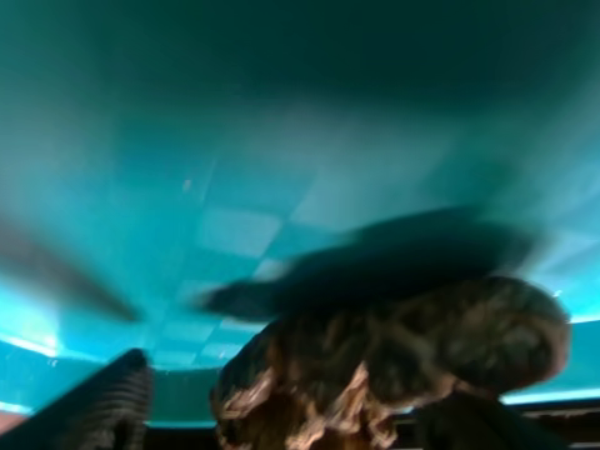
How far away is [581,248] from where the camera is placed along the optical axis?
0.07 m

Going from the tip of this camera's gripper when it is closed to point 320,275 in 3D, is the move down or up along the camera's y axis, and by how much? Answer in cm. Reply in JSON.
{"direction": "up", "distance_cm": 2.4}

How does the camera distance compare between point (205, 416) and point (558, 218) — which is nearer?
point (558, 218)

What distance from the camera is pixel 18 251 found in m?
0.07

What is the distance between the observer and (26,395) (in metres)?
0.11

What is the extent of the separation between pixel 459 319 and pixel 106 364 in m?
0.11

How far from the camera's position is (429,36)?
39 millimetres

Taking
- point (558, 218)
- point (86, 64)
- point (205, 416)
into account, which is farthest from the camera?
point (205, 416)

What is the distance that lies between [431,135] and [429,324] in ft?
0.12

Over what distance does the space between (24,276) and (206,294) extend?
0.04m

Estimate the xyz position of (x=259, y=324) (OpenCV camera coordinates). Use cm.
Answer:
(-1.0, 2.4, 9.7)

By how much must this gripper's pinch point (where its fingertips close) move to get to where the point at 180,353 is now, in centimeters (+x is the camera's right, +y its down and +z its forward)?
(-3.0, 0.3, 2.2)

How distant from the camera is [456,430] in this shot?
0.07m

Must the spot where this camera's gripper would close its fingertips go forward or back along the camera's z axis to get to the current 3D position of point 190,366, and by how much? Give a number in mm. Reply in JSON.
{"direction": "forward", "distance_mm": 36}

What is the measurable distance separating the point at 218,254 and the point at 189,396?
3.34 inches

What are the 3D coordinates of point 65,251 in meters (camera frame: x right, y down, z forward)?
(-0.042, 0.005, 0.070)

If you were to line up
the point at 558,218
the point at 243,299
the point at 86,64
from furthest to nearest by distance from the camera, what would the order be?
the point at 243,299, the point at 558,218, the point at 86,64

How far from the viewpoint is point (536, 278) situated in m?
0.08

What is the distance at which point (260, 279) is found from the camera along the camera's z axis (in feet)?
0.25

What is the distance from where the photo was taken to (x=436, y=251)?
6.9 cm

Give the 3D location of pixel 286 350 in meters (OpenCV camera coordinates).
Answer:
(-0.003, 0.025, 0.082)

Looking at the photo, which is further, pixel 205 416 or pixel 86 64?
pixel 205 416

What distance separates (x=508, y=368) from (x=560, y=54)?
45 millimetres

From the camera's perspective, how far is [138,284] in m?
0.08

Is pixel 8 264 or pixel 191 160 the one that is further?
pixel 8 264

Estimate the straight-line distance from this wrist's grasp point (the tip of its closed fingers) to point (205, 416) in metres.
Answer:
0.05
